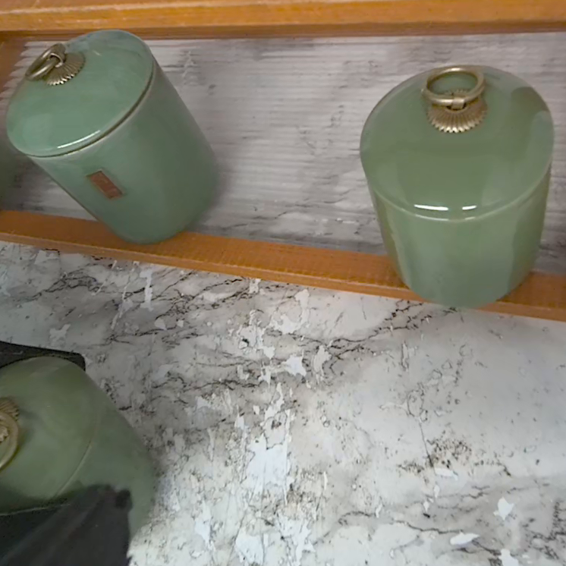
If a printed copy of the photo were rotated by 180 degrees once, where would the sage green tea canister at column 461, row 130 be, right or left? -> Left.
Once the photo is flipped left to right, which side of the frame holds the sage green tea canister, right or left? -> Left.
